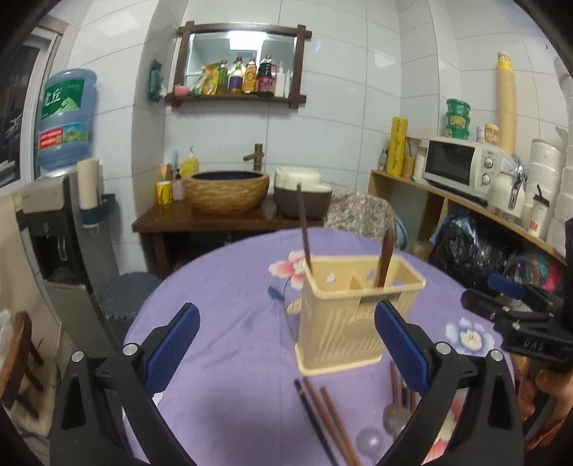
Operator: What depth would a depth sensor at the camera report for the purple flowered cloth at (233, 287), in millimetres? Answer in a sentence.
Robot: I'd estimate 434 millimetres.
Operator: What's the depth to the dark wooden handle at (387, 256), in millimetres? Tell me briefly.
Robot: 264 millimetres, roughly.
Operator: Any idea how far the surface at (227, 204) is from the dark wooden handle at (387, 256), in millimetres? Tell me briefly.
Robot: Estimated: 682 millimetres.
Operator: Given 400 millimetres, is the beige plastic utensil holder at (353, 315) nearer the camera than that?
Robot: Yep
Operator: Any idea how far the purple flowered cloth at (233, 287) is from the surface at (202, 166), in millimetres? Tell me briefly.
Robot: About 922 millimetres.
